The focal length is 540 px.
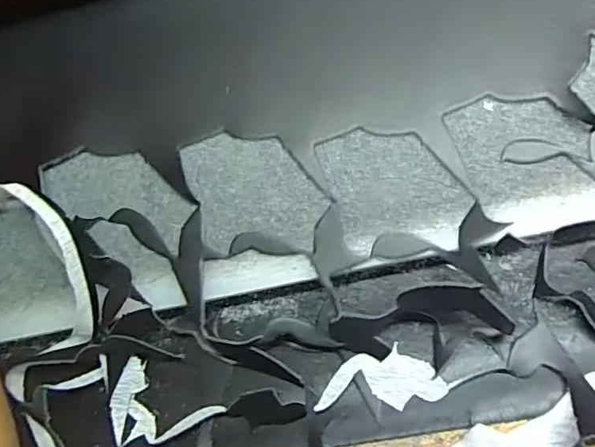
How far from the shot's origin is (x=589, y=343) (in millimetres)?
429

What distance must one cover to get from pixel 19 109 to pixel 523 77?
437 mm

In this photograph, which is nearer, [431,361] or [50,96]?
[431,361]

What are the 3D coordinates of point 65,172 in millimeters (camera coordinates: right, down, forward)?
(-199, -43, 482)

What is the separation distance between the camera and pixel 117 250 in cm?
46.7

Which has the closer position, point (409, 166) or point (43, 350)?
point (409, 166)

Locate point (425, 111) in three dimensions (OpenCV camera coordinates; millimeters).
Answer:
(107, -93, 449)

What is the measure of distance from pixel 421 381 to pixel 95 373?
279 millimetres

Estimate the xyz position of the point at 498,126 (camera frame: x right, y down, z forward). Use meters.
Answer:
(0.166, -0.080, 0.439)

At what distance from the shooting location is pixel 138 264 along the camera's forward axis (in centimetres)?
46.1

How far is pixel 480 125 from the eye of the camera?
44.2 cm

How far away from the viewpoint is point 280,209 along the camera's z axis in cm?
45.7

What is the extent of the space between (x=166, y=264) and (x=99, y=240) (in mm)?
62

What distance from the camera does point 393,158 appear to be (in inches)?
17.68

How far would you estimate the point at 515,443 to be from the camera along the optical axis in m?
0.41

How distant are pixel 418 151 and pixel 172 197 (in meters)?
0.21

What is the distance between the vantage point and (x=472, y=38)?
45.3cm

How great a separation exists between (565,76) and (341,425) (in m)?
0.34

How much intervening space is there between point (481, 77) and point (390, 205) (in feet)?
0.43

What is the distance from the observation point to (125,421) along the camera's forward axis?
1.553ft

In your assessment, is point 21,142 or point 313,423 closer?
point 313,423
